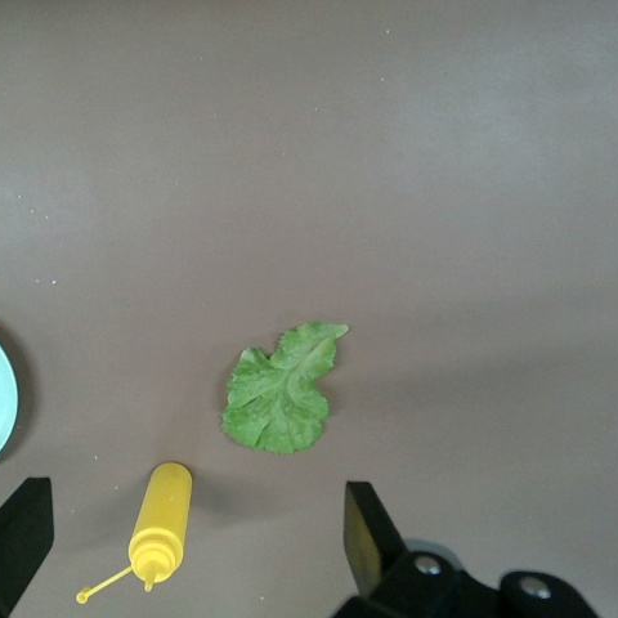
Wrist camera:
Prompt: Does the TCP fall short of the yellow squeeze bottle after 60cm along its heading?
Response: No

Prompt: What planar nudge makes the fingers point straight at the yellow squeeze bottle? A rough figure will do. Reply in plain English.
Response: 5cm to the left and 16cm down in the end effector's frame.

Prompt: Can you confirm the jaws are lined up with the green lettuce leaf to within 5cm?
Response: No

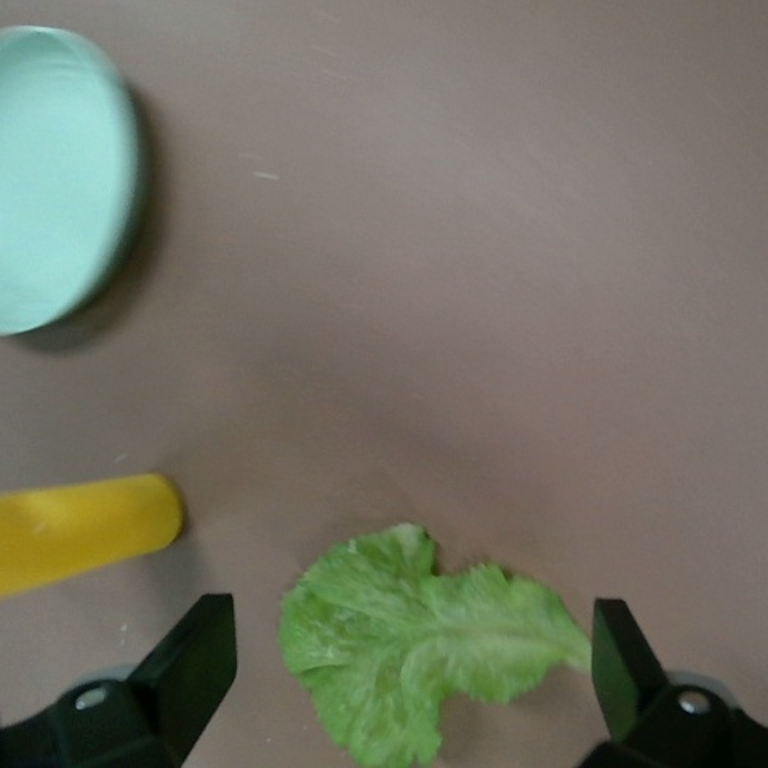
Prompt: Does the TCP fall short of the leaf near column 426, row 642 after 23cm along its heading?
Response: No

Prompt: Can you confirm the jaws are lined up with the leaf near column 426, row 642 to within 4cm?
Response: No

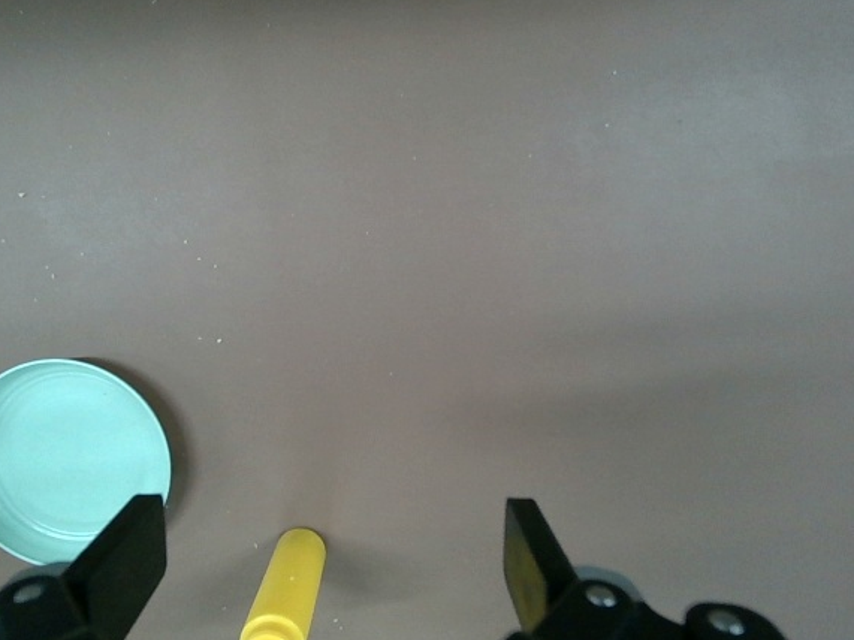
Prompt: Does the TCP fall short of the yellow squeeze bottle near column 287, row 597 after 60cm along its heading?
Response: No

